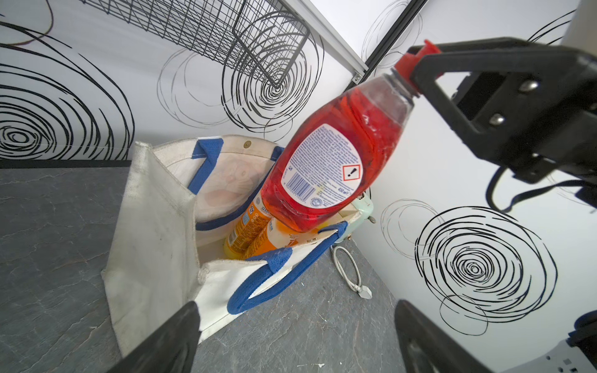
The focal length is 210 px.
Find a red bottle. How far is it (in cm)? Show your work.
Position in the image: (339, 150)
Edge pixels: (321, 107), (390, 156)
Apparent size = √((390 − 321)² + (156 − 107)²) = 85 px
Real size ≈ 7.0 cm
Distance = focal length × real size / apparent size = 210 × 7.0 / 85 = 17.3 cm
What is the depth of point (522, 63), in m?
0.12
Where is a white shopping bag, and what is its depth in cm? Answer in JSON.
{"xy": [196, 180], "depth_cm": 27.9}
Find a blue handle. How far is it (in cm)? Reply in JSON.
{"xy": [239, 303], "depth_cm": 22.4}
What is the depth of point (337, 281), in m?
0.59
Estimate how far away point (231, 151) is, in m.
0.32
